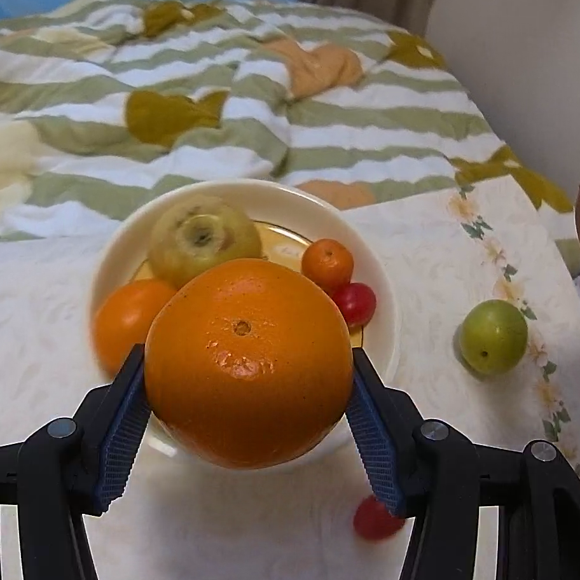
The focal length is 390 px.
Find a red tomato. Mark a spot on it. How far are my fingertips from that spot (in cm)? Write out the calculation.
Where the fingertips would meet: pixel (249, 355), depth ≈ 13.1 cm
Red tomato: pixel (356, 303), depth ≈ 24.1 cm
Forward = object depth - fingertip depth = 24.1 - 13.1 = 11.0 cm
Right of the fingertips ≈ 6.8 cm
Down from the fingertips ≈ -0.3 cm
Straight-line distance = √(forward² + right² + down²) = √(11.0² + 6.8² + (-0.3)²) = 12.9 cm
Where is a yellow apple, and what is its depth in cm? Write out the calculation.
Pixel: (205, 240)
Edges: (145, 261), (252, 220)
Size in the image = √((252 - 145)² + (261 - 220)²) = 115 px
True size ≈ 7.0 cm
Distance = focal length · true size / size in the image = 390 · 7.0 / 115 = 23.7 cm
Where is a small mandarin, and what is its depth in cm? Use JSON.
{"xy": [327, 262], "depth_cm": 25.6}
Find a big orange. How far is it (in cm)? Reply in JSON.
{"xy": [248, 364], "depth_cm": 8.3}
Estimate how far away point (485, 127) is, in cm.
72.2
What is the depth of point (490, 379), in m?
0.248
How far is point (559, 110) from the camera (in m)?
0.657
